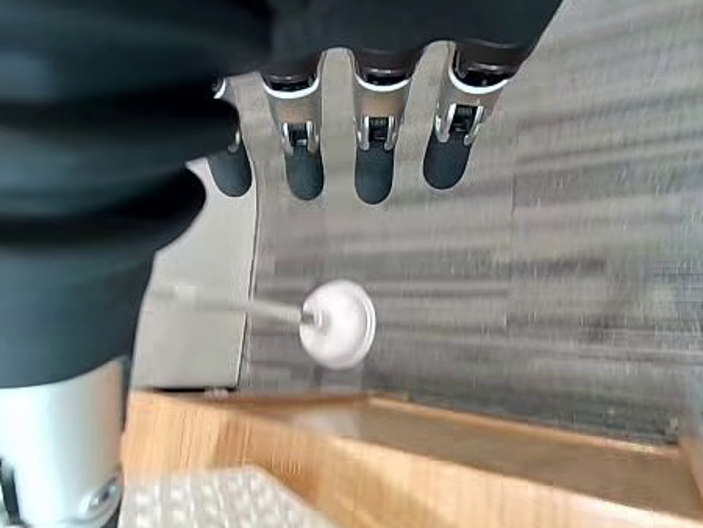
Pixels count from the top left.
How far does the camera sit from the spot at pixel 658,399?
It's about 561 millimeters away.
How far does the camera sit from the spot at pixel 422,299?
It's about 729 millimeters away.
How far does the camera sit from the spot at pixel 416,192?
It's about 766 millimeters away.
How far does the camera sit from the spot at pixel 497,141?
It's about 714 millimeters away.
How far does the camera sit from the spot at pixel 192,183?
It's about 68 millimeters away.
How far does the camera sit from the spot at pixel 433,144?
It's about 176 millimeters away.
